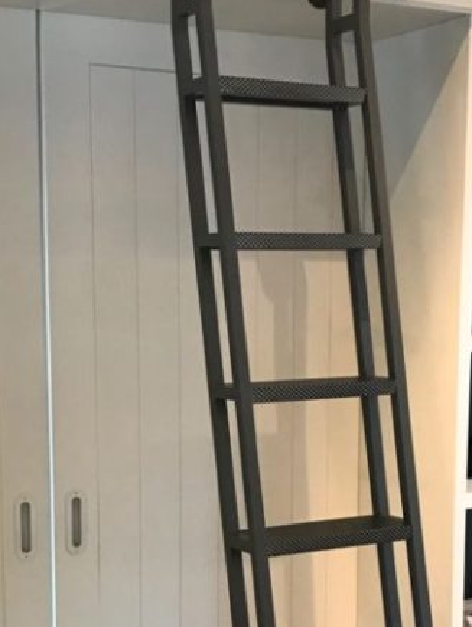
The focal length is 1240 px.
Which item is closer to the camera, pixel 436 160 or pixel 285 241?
pixel 285 241

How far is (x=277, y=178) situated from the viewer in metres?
2.89

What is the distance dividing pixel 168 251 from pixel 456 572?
0.96 meters

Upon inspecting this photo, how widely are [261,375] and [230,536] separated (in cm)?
85

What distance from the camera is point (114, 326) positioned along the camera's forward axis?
8.83ft

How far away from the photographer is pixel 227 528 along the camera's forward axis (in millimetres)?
2079

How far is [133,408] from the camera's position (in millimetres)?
2718

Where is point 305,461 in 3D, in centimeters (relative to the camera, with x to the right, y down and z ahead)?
(16, 35, 293)

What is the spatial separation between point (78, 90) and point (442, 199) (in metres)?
0.81

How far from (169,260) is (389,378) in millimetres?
736

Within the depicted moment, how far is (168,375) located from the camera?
276 centimetres

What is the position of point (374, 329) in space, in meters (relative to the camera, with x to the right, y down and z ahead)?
(0.32, 0.04, 2.84)

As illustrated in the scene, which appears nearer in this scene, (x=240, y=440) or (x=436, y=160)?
(x=240, y=440)

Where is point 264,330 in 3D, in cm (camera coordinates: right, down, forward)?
(7, 4, 287)

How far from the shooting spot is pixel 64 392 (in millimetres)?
2628

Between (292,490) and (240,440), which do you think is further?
(292,490)

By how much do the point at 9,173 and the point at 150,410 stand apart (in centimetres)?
59

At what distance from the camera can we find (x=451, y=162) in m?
2.74

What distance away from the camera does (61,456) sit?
2.63 meters

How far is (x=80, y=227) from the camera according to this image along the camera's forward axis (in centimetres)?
265

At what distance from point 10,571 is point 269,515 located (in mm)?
634
